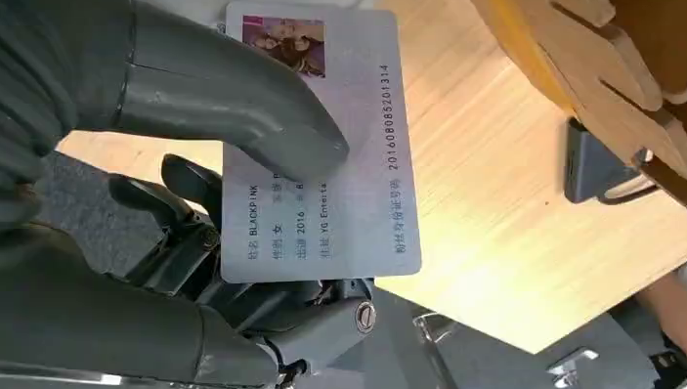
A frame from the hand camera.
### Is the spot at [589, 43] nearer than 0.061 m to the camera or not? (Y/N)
N.

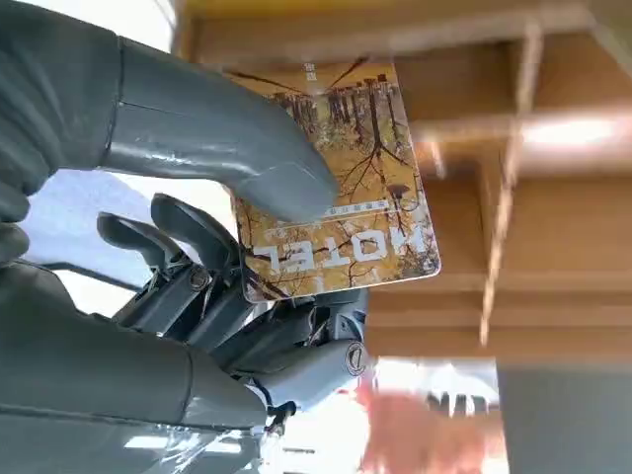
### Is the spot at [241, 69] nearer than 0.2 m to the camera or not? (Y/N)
Y.

